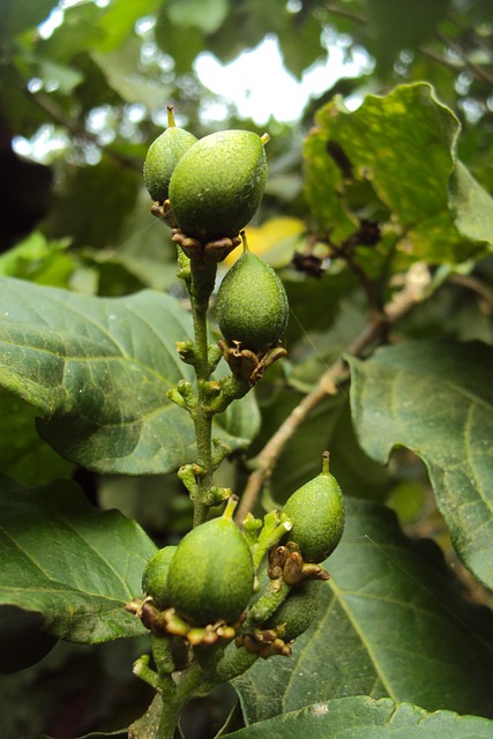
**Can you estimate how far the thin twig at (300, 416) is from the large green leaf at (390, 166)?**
Approximately 73 mm

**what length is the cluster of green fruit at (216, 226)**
Approximately 51 mm

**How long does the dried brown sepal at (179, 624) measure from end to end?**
Approximately 19 mm

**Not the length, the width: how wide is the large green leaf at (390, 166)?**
Approximately 49 mm

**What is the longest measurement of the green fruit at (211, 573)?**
Approximately 20 mm

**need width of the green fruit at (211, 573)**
Approximately 14 mm

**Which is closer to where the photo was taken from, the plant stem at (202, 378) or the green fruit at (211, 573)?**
The green fruit

